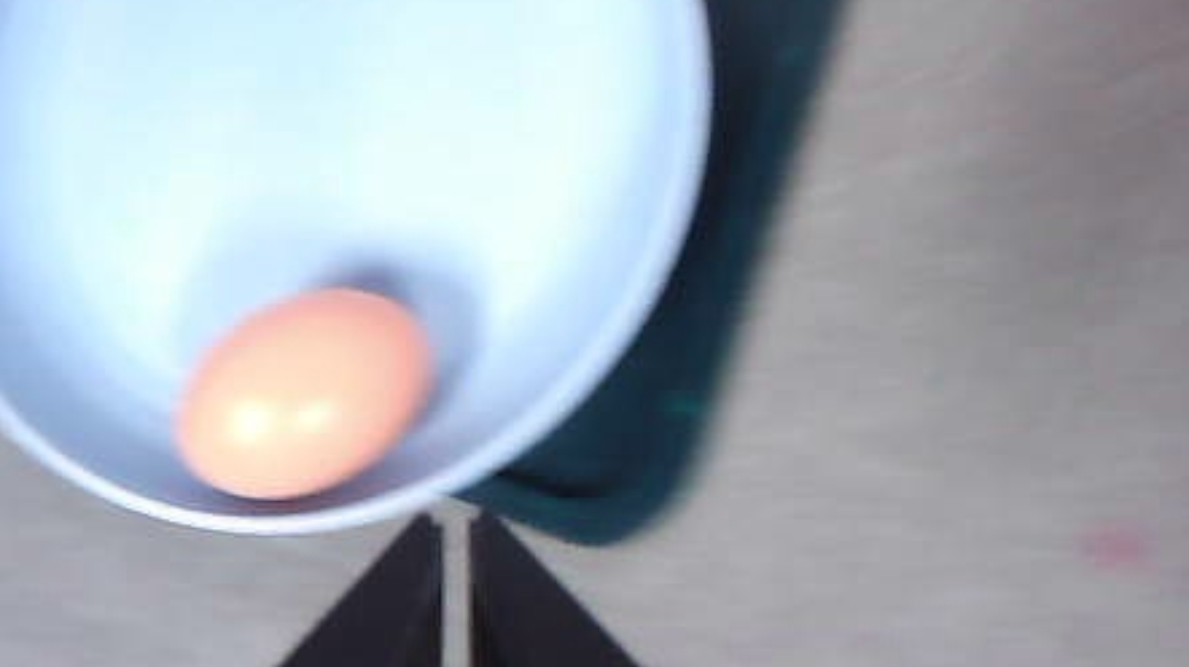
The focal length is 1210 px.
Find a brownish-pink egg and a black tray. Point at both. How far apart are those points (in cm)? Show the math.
Brownish-pink egg: at (310, 388), depth ~ 26.2 cm
Black tray: at (603, 474), depth ~ 28.8 cm
Offset across the image ~ 7.0 cm
Depth offset = 28.8 - 26.2 = 2.6 cm
Total distance = sqrt(offset across the image**2 + depth offset**2) = sqrt(7.0**2 + 2.6**2) = 7.5 cm
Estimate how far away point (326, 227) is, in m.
0.307
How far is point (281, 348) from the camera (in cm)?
26.3
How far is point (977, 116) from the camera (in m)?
0.282
